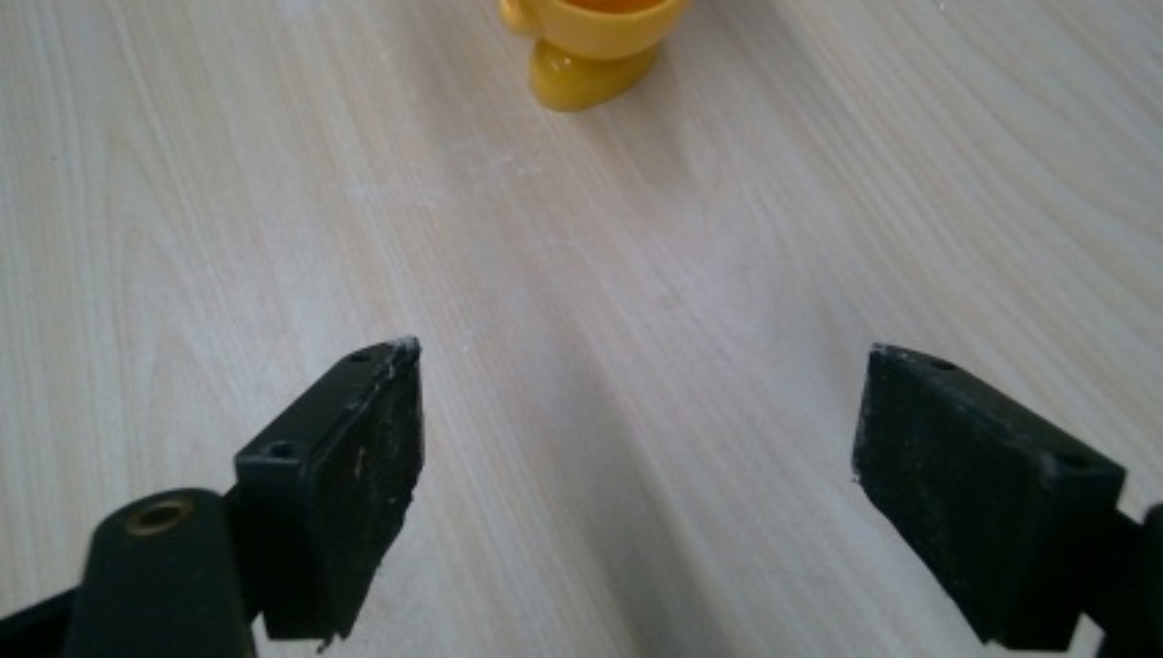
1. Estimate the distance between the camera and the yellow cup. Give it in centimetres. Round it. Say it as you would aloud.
Seventeen centimetres.
